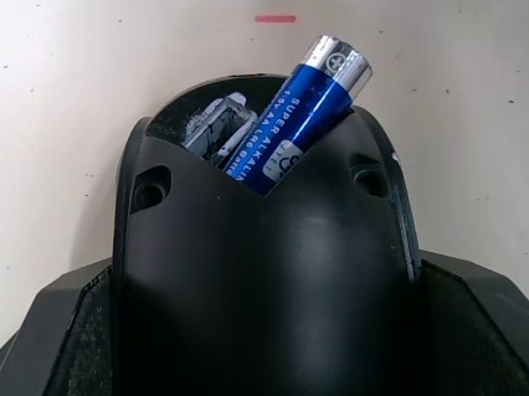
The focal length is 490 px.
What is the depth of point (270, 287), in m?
0.083
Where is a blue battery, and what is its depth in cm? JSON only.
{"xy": [318, 94], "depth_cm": 9.2}
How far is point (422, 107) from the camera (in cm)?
12.6
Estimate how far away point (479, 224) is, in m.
0.114
